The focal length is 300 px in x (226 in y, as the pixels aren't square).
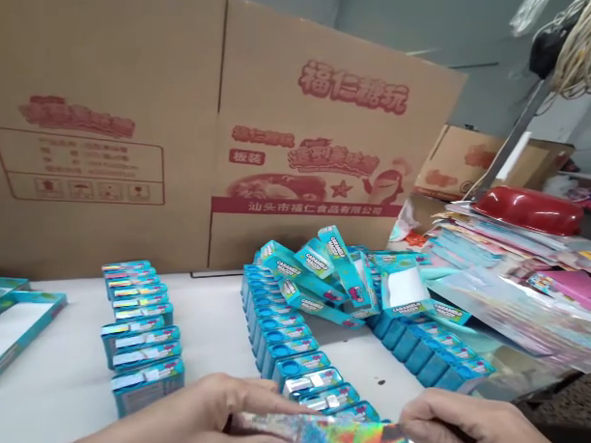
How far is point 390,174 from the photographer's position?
81.6cm

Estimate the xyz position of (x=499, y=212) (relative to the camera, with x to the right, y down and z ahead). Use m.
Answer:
(0.561, -0.034, 0.790)

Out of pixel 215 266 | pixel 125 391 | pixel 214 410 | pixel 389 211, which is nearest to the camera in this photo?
pixel 214 410

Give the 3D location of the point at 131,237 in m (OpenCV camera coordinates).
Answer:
(-0.392, 0.052, 0.758)

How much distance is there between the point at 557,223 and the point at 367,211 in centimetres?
48.5

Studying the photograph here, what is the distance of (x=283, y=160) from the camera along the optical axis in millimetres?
693

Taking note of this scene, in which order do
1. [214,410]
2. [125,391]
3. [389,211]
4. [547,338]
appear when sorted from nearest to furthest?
[214,410], [125,391], [547,338], [389,211]

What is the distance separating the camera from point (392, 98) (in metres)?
0.683

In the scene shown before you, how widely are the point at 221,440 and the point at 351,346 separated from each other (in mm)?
472

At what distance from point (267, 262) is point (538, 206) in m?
0.720

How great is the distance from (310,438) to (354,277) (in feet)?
1.307

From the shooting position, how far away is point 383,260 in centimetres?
87.8

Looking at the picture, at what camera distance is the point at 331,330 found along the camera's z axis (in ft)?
2.040

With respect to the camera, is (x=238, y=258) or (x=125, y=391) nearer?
(x=125, y=391)

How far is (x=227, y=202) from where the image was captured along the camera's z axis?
0.717 meters

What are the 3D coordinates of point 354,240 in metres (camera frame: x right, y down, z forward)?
(0.190, 0.082, 0.948)

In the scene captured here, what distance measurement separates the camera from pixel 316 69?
0.603 metres

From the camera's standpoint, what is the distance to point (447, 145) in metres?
1.047

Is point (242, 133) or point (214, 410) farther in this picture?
point (242, 133)

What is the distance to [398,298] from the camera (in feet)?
2.071

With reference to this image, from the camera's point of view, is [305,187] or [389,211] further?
[389,211]

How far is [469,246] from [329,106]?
635 mm

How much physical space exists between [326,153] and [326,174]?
2.75 inches
